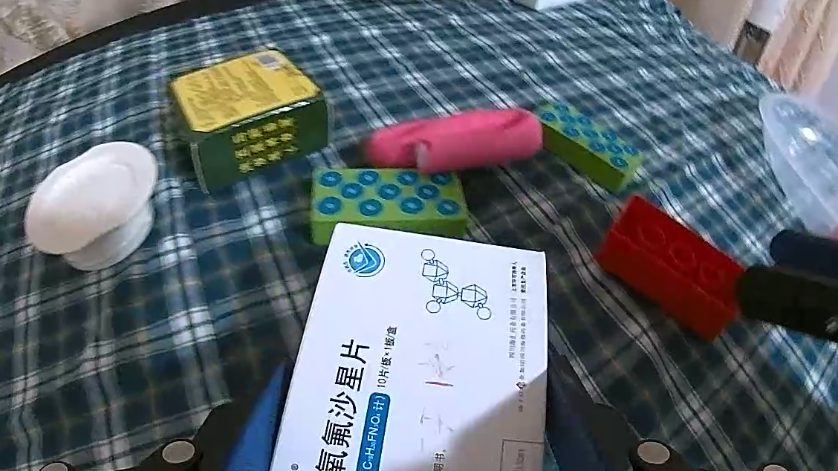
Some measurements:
Taking depth into account, the green-and-yellow box at (249, 114) and the white cap at (88, 211) are 82 mm apart.
In the real world, the longest dimension of the pink roll at (480, 137) is about 80 mm.
Measured from the camera, the green-and-yellow box at (249, 114) is 182 mm away.
